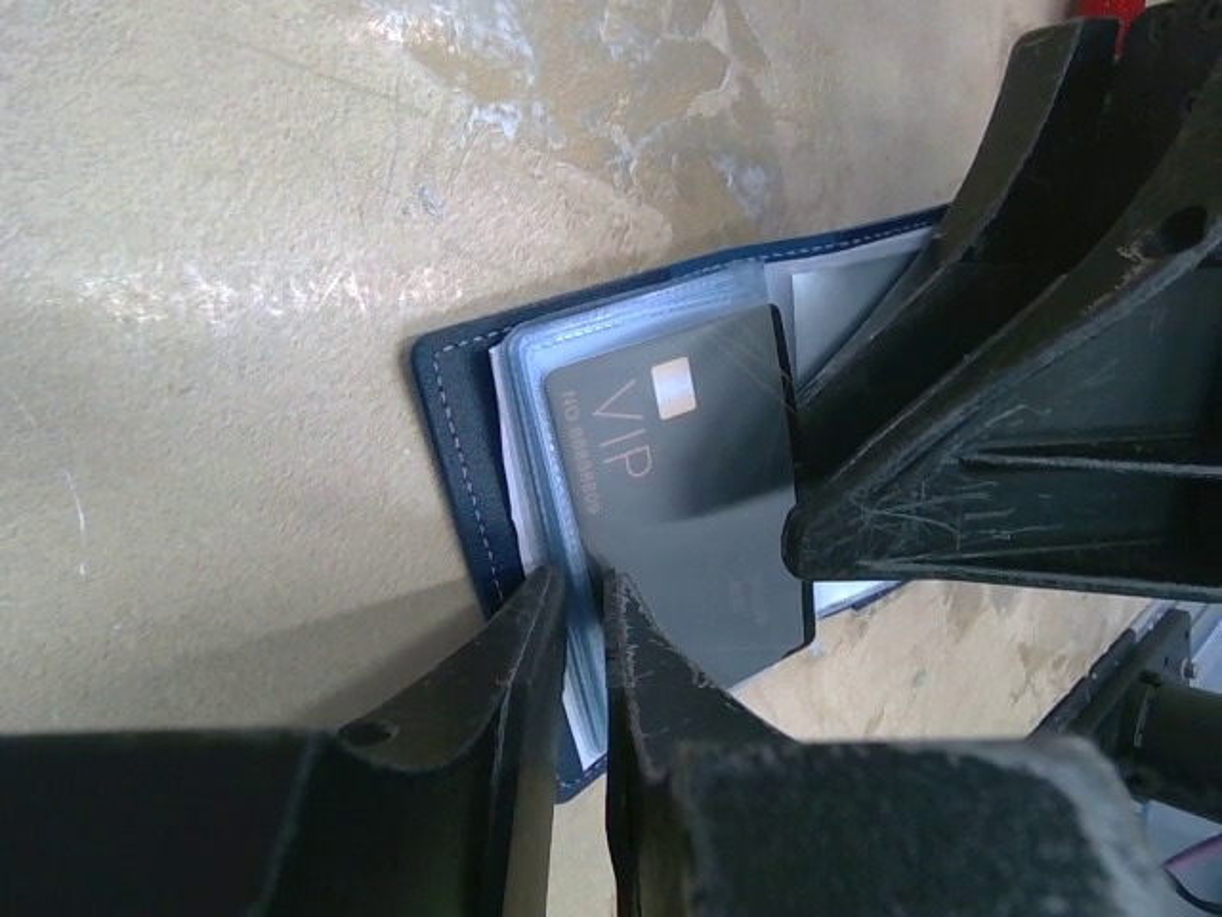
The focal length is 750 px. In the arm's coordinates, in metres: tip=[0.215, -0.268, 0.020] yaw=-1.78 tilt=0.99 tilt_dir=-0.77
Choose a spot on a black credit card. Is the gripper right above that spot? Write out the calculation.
Black credit card: pixel (673, 421)
Going straight down, the gripper lands at: (582, 587)
Offset right in the picture ≈ 0.015 m
Offset up in the picture ≈ 0.033 m
Picture right, in the arm's axes = (cos(yaw), sin(yaw)) = (cos(-1.78), sin(-1.78)) = (-0.208, -0.978)
Picture up, in the arm's axes = (-sin(yaw), cos(yaw)) = (0.978, -0.208)
Move = offset right × picture right + offset up × picture up = 0.015 × (-0.208, -0.978) + 0.033 × (0.978, -0.208) = (0.029, -0.022) m
Target = tip + move = (0.215, -0.268) + (0.029, -0.022) = (0.244, -0.290) m
Distance to move = √(0.029² + (-0.022)²) = 0.036 m
Lined up (within 0.02 m)? 0.036 ≥ 0.02, so no
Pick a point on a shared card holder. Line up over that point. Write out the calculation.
Shared card holder: pixel (451, 367)
Going straight down, the gripper lands at: (582, 587)
Offset right in the picture ≈ -0.026 m
Offset up in the picture ≈ 0.041 m
Picture right, in the arm's axes = (cos(yaw), sin(yaw)) = (cos(-1.78), sin(-1.78)) = (-0.208, -0.978)
Picture up, in the arm's axes = (-sin(yaw), cos(yaw)) = (0.978, -0.208)
Move = offset right × picture right + offset up × picture up = -0.026 × (-0.208, -0.978) + 0.041 × (0.978, -0.208) = (0.046, 0.017) m
Target = tip + move = (0.215, -0.268) + (0.046, 0.017) = (0.261, -0.251) m
Distance to move = √(0.046² + 0.017²) = 0.049 m
Lined up already (within 0.02 m)? 0.049 ≥ 0.02, so no
